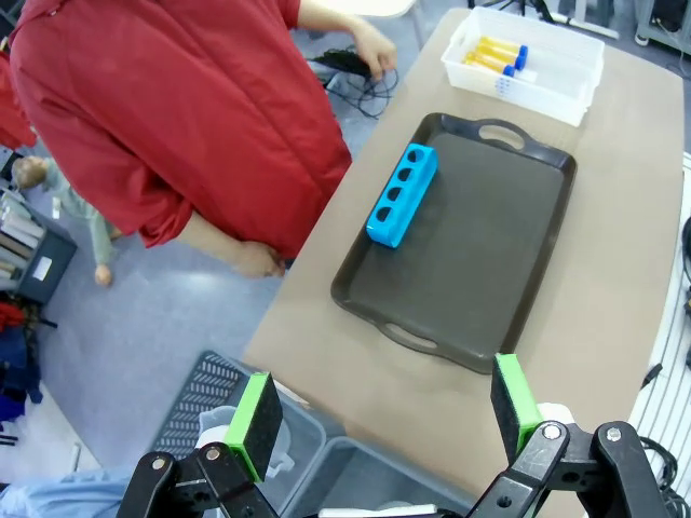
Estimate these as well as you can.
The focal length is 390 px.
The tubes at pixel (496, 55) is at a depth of 678 mm.
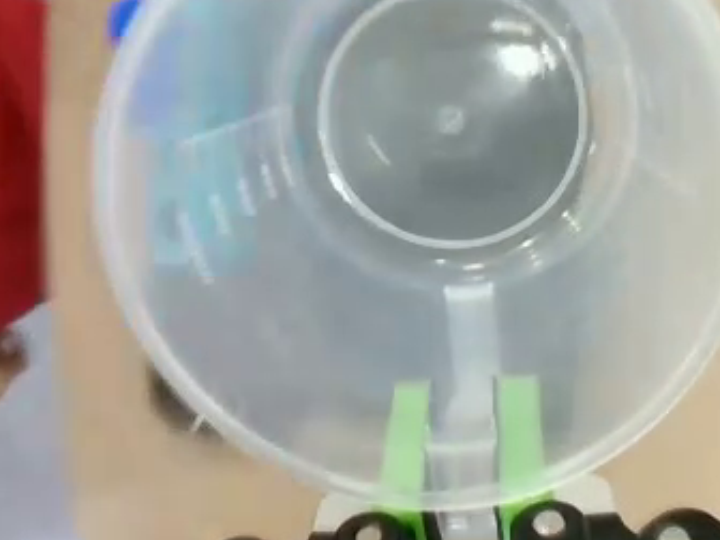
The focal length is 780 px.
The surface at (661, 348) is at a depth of 114 mm.
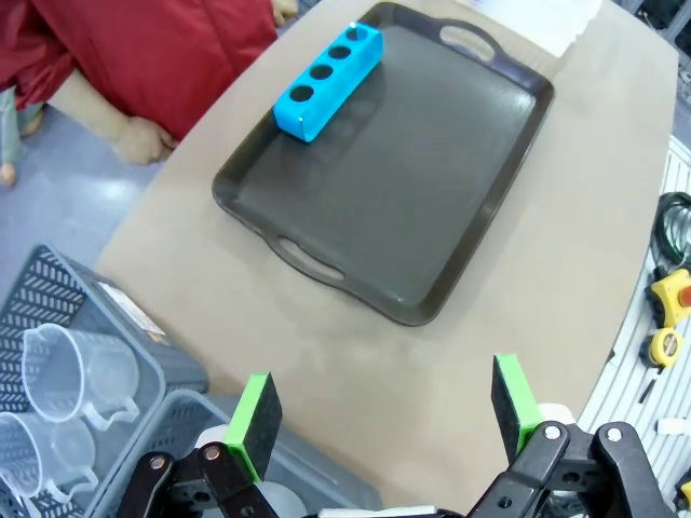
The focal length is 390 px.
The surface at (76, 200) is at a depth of 1460 mm.
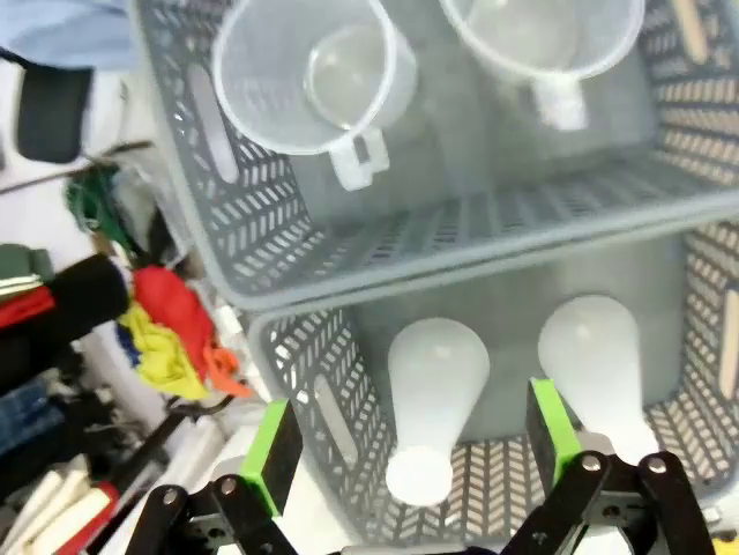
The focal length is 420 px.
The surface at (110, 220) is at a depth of 1269 mm.
